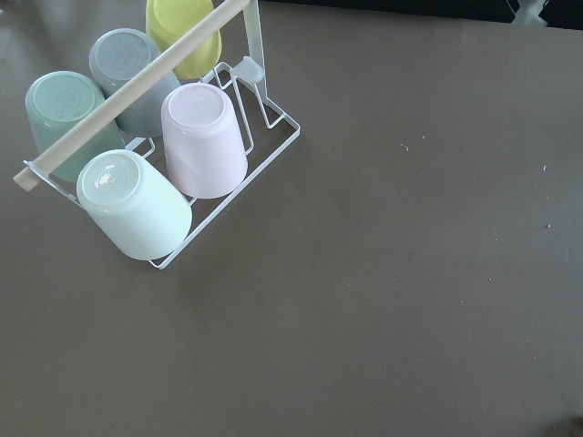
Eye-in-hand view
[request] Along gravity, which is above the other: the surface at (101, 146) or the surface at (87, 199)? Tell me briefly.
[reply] The surface at (87, 199) is higher.
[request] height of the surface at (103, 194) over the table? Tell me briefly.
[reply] It's 16.2 cm up.
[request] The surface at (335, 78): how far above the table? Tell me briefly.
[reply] Its height is 0.0 cm.
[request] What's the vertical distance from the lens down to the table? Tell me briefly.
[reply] It's 45.8 cm up.
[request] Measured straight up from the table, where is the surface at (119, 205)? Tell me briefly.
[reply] It's 16.1 cm up.
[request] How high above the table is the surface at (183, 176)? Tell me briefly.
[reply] It's 11.3 cm up.
